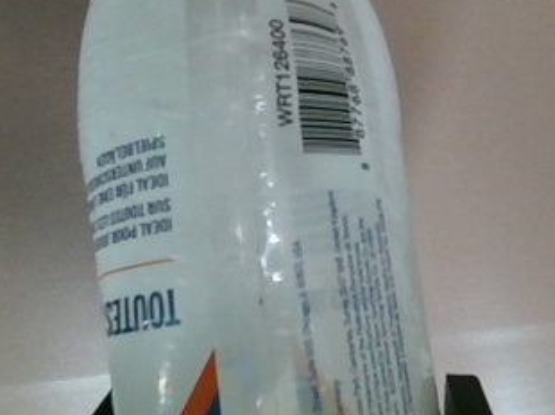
**Question:** Along whichever side is longest, how long is the barcode (centimeters)? Use a full sentence.
**Answer:** Measured end to end, the barcode is approximately 3.1 cm.

**Question:** depth from camera for the barcode
[centimeters] Use a full sentence.
**Answer:** From the viewpoint of this photo, the barcode is 13.8 cm away.

